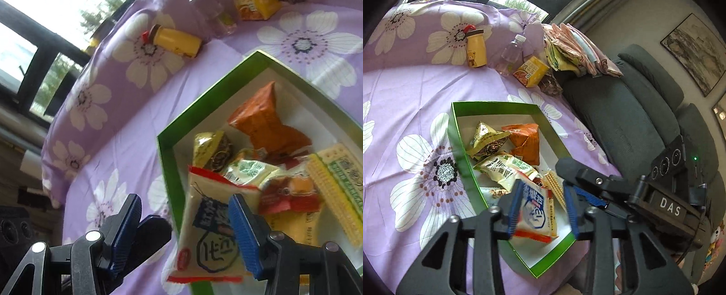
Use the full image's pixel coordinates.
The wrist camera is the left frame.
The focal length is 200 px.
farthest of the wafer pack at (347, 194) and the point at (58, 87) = point at (58, 87)
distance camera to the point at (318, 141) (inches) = 7.6
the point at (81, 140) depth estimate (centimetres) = 71.5
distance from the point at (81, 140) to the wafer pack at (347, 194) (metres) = 0.808
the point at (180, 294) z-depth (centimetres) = 22.2
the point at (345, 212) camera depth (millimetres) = 117
